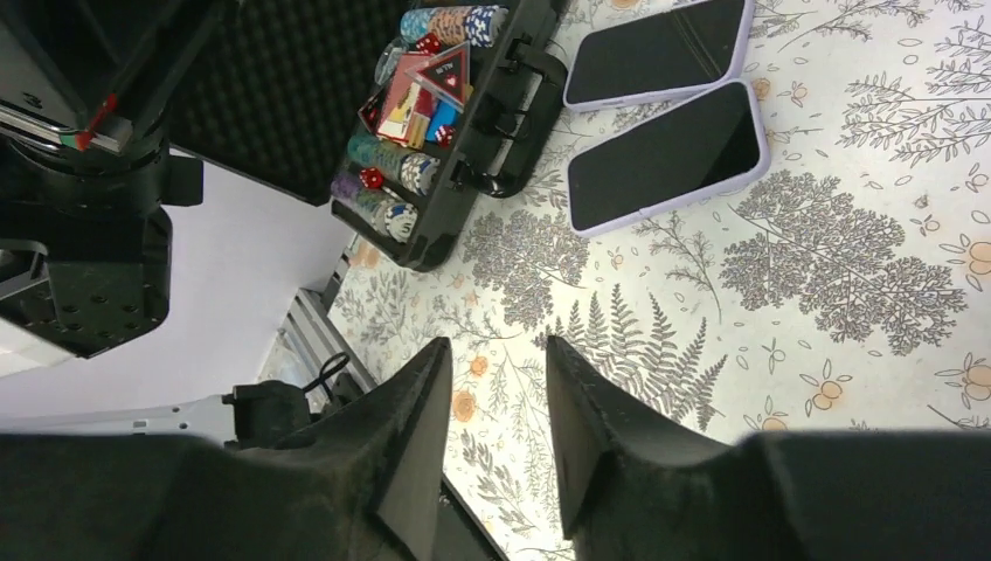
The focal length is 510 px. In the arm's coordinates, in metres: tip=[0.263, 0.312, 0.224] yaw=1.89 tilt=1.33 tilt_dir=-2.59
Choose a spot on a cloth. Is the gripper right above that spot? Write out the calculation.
Cloth: pixel (690, 263)
Spot straight below the gripper: (752, 412)
Offset right in the image ≈ -0.023 m
Offset up in the image ≈ 0.101 m
Image right, in the arm's axes = (cos(yaw), sin(yaw)) = (cos(1.89), sin(1.89)) = (-0.314, 0.949)
Image up, in the arm's axes = (-sin(yaw), cos(yaw)) = (-0.949, -0.314)
Move = offset right × image right + offset up × image up = -0.023 × (-0.314, 0.949) + 0.101 × (-0.949, -0.314) = (-0.089, -0.054) m
Target = tip + move = (0.263, 0.312) + (-0.089, -0.054) = (0.174, 0.258) m
Distance to move = √((-0.089)² + (-0.054)²) = 0.104 m
Lined up (within 0.02 m)? 0.104 ≥ 0.02, so no
